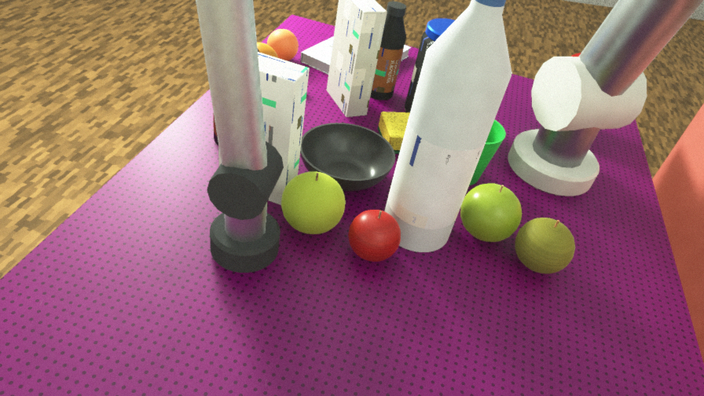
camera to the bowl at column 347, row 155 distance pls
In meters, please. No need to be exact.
About 0.76 m
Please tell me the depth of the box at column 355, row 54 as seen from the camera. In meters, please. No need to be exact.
About 0.78 m
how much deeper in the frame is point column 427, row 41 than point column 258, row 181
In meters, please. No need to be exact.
About 0.29 m
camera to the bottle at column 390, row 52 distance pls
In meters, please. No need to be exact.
About 0.85 m
